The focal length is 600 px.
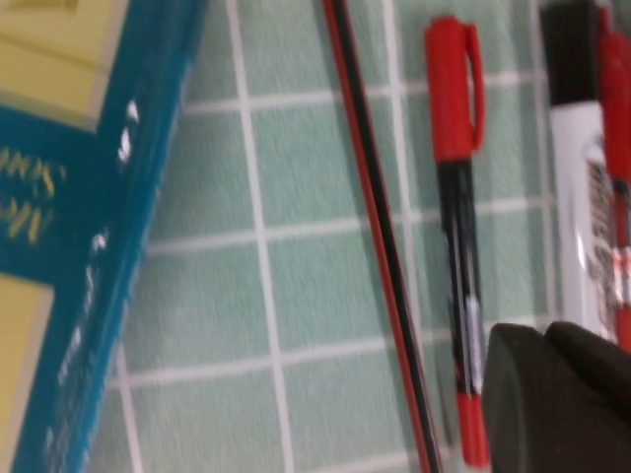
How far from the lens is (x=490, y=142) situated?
18.8 centimetres

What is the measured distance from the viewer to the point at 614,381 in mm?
92

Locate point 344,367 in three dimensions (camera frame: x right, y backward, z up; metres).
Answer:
(0.011, -0.178, -0.037)

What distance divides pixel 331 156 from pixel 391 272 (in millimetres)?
40

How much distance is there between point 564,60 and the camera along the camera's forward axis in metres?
0.182

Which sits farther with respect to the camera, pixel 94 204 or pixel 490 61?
pixel 490 61

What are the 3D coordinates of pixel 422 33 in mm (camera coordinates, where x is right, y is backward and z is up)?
(34, -179, 63)

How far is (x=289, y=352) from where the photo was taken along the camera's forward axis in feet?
0.577

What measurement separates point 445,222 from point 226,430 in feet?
0.295

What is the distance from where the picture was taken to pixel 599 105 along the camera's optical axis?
18.2cm

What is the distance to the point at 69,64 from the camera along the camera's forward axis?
142 mm

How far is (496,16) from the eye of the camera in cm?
18.1

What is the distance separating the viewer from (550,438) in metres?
0.071

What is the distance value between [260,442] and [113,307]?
0.200 feet

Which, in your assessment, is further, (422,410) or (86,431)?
(422,410)

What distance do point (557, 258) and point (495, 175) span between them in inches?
1.38

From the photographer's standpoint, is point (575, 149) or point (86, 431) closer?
point (86, 431)

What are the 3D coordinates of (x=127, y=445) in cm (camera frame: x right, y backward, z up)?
(-5.3, -17.5, -5.9)

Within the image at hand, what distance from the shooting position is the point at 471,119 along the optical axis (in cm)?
18.2

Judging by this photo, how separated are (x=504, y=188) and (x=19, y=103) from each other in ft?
0.459

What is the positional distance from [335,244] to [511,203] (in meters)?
0.060
